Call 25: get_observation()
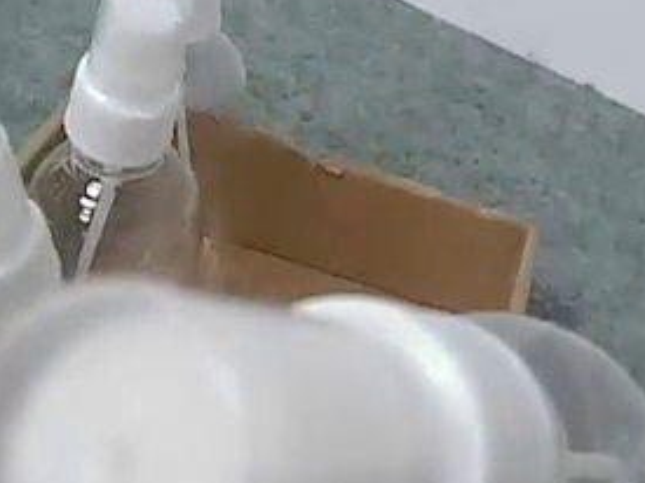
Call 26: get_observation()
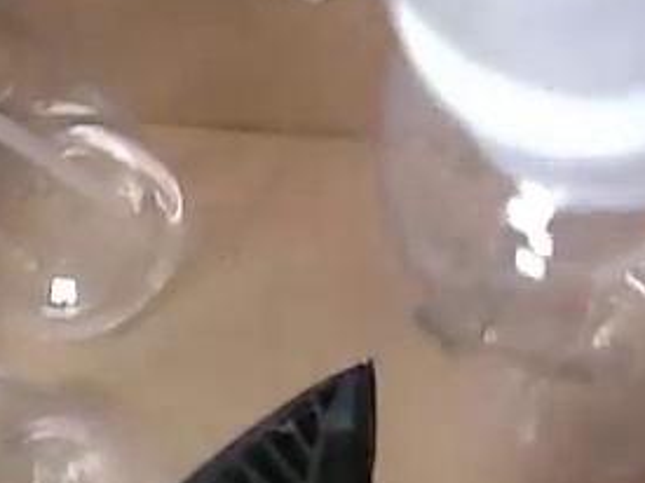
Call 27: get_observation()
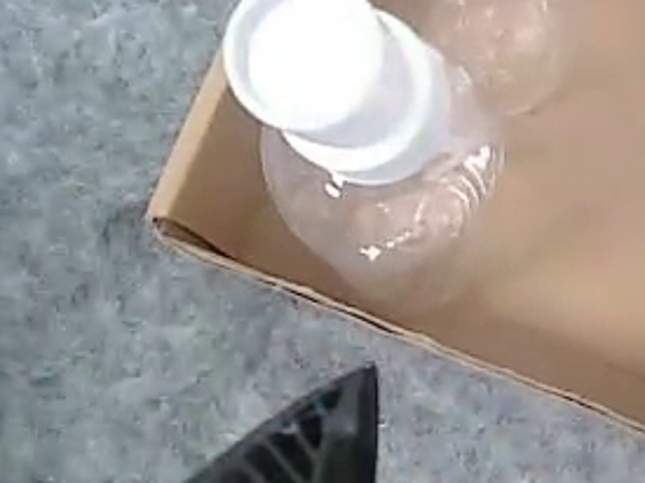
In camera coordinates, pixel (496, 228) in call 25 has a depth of three hundred forty-five millimetres.
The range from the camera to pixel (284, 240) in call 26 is two hundred twelve millimetres.
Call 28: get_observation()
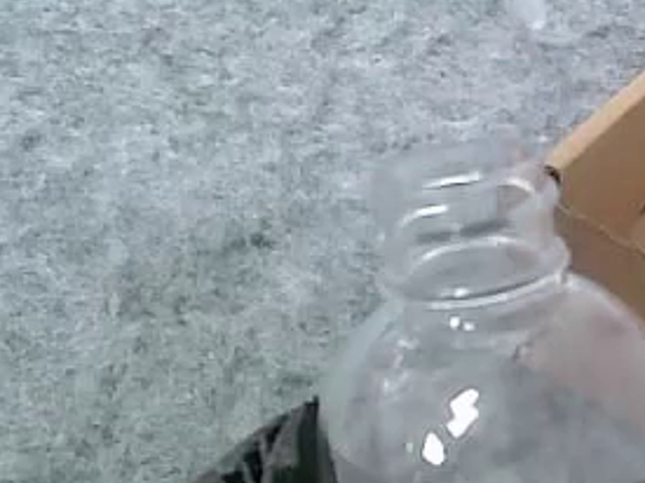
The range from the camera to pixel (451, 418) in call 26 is one hundred ninety-five millimetres.
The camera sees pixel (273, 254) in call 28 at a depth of two hundred fifty-eight millimetres.
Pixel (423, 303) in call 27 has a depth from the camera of two hundred seventy millimetres.
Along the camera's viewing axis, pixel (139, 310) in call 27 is two hundred eighty-five millimetres out.
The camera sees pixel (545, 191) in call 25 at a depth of four hundred thirty millimetres.
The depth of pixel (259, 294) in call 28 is two hundred fifty millimetres.
